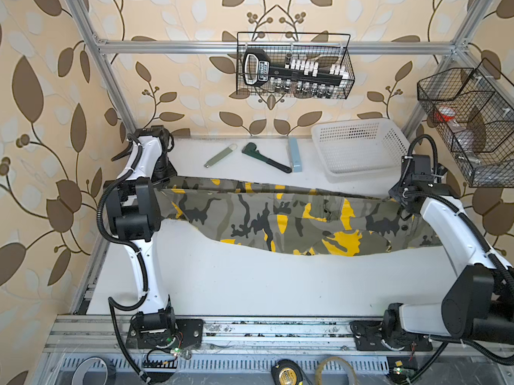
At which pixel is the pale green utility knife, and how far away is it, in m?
(219, 156), 1.164 m
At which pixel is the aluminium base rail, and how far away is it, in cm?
(64, 336), 76.5 cm
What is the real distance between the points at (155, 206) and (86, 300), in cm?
47.0
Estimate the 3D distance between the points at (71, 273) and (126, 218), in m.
0.444
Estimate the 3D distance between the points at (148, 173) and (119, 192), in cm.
8.0
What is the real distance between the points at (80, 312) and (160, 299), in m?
0.354
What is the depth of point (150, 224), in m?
0.590
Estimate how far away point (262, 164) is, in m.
1.135
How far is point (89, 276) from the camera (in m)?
0.909
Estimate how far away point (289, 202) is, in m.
0.908
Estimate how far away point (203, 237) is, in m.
0.939
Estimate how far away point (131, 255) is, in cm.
60.7
